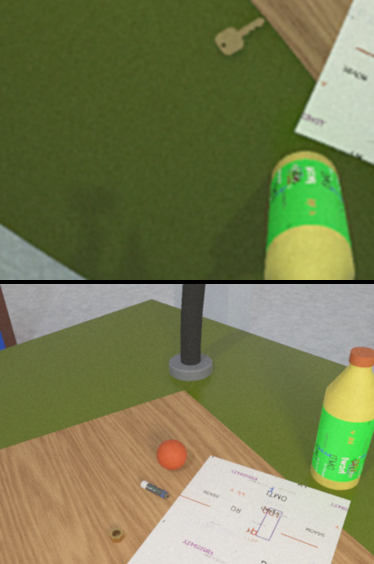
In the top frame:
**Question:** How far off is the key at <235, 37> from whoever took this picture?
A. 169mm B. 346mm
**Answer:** B

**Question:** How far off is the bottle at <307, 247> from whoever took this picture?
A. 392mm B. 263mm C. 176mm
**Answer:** B

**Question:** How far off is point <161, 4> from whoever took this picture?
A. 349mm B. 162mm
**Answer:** A

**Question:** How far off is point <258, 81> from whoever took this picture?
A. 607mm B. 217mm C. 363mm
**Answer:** C

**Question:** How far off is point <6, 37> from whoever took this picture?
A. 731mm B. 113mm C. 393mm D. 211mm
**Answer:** C

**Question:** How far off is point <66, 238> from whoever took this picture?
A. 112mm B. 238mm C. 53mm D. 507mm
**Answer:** D

